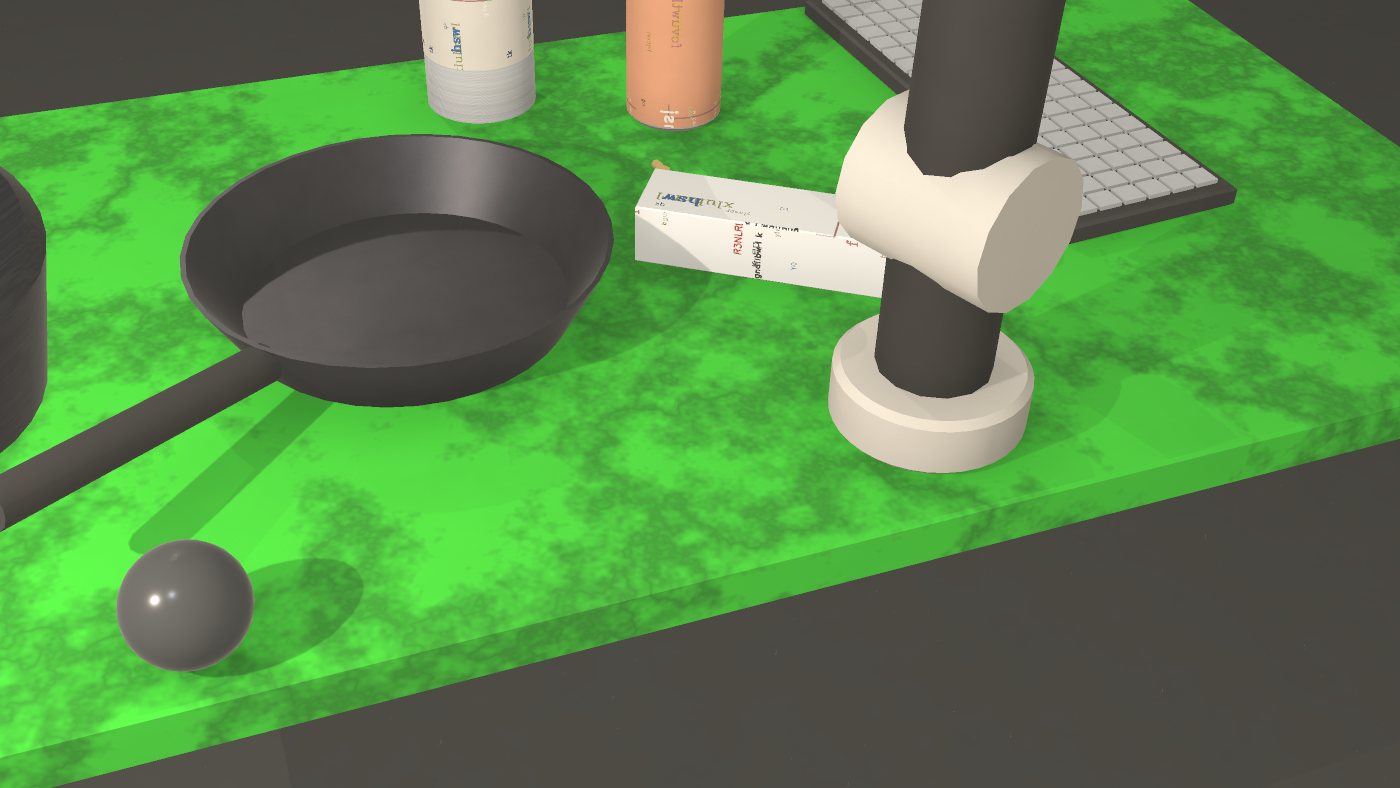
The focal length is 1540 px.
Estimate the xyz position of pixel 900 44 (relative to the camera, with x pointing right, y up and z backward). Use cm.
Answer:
(14.9, 26.0, -114.9)

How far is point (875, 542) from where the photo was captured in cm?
75.9

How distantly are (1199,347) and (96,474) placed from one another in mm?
593

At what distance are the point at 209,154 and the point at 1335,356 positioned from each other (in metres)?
0.717

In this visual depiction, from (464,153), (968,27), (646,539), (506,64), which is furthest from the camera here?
(506,64)

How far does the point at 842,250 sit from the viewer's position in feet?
2.953

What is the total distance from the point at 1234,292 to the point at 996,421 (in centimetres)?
24.3

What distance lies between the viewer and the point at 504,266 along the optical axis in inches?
36.34

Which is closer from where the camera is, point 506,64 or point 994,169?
point 994,169

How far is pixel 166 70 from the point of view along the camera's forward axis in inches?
94.76

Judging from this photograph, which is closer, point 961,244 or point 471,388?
point 961,244

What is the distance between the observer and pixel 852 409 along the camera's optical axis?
31.16 inches

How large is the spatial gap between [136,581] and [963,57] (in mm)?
418

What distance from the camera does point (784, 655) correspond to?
149.3cm

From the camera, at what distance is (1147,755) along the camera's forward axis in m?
1.410

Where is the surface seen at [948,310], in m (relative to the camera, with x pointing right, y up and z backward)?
(0.121, 0.041, -0.752)

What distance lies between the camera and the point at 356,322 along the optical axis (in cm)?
87.5
